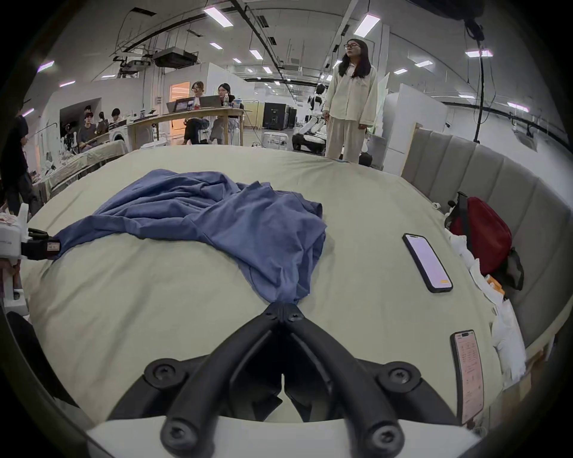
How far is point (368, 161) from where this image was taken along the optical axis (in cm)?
246.3

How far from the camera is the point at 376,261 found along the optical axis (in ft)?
0.882

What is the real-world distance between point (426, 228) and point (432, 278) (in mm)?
234

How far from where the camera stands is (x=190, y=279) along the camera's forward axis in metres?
0.196

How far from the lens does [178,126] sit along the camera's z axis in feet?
16.857

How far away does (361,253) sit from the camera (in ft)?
0.926

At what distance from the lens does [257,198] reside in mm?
294

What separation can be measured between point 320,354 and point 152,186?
0.459 m

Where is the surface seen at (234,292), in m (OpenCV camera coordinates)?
(-0.064, 0.078, 0.195)

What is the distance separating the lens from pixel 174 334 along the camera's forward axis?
5.29 inches

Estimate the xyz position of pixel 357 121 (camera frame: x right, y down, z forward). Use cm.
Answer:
(58.1, -88.7, 114.2)

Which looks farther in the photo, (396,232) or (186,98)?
(186,98)

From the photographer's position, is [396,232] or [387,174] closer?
[396,232]

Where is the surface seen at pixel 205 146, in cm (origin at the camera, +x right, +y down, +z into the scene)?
(-49.2, -50.0, 87.3)

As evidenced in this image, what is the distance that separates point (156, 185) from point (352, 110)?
4.682 ft

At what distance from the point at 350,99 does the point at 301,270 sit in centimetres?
147.9

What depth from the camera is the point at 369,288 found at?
0.222 meters

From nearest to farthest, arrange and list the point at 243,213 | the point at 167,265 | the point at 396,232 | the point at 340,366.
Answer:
the point at 340,366 < the point at 167,265 < the point at 243,213 < the point at 396,232

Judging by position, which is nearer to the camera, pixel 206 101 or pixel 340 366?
pixel 340 366

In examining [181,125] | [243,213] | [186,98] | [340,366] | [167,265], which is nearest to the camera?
[340,366]

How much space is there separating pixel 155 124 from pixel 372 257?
10.910 ft

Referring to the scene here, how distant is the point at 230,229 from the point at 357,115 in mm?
1422

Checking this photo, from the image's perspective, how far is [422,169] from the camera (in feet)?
2.190
